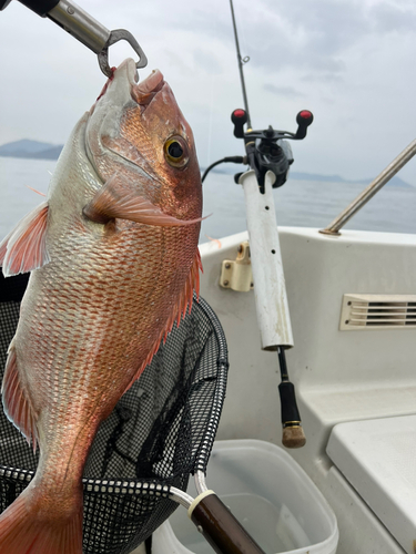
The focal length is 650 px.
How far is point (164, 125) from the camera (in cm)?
57.9
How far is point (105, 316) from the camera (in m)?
0.54
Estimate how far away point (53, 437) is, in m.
0.53
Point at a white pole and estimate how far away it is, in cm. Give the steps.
Pixel: (266, 263)
Opposite edges: (253, 172), (275, 349)
Apparent size = √((275 − 253)² + (349 − 172)²) = 178 px
True size ≈ 26.0 cm
Depth = focal length × true size / apparent size = 650 × 26.0 / 178 = 94.9 cm
